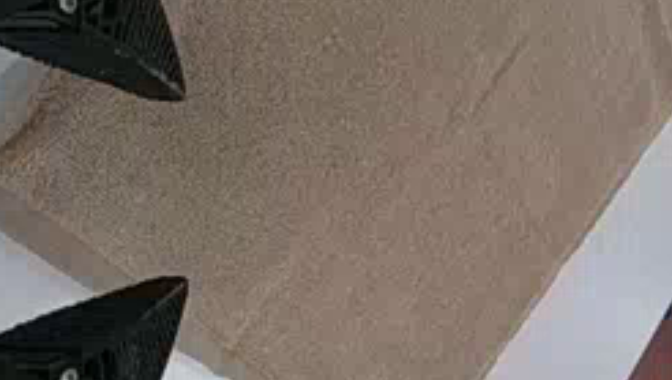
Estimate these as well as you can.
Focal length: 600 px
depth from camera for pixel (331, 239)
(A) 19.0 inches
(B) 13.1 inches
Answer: B
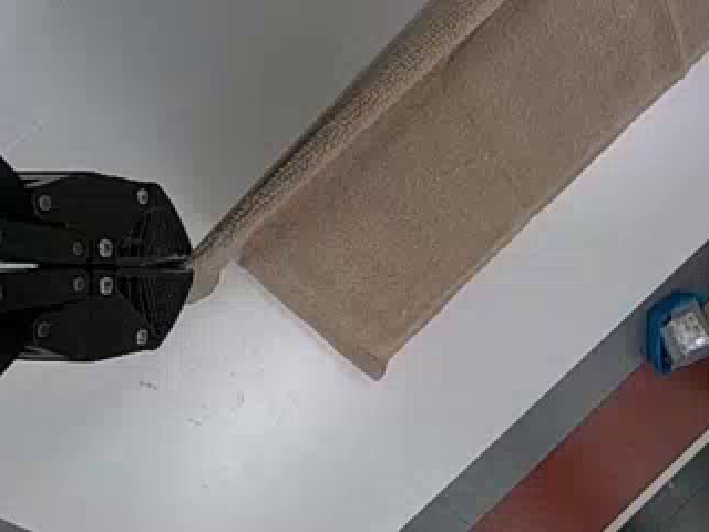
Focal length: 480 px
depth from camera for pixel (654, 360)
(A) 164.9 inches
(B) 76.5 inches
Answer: B
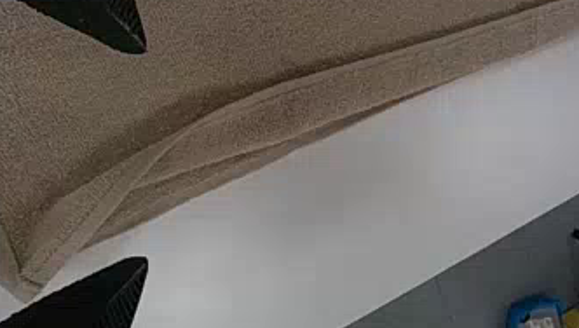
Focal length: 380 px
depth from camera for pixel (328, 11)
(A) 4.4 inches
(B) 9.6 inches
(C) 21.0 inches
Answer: B
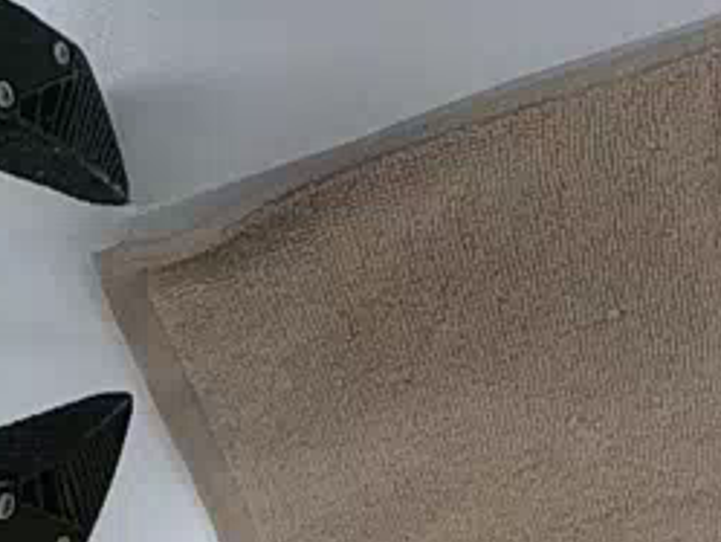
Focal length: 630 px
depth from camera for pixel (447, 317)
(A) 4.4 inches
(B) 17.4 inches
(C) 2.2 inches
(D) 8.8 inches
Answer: D
